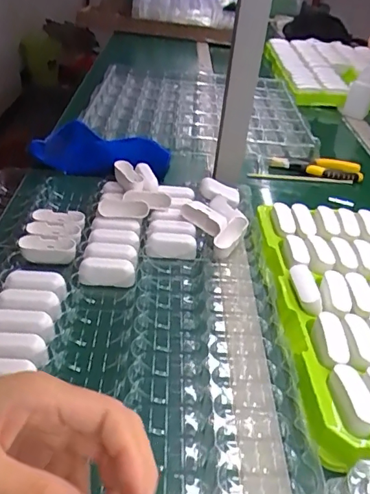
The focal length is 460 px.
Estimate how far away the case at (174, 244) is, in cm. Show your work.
Edges: (145, 245), (196, 248)
Physical size ≈ 6.7 cm
Size in the image = √((196 - 145)² + (248 - 245)²) = 51 px
Depth = focal length × physical size / size in the image = 460 × 6.7 / 51 = 60.4 cm
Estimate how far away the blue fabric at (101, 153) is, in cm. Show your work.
Edges: (33, 140), (165, 175)
Physical size ≈ 23.3 cm
Size in the image = √((165 - 33)² + (175 - 140)²) = 137 px
Depth = focal length × physical size / size in the image = 460 × 23.3 / 137 = 78.2 cm
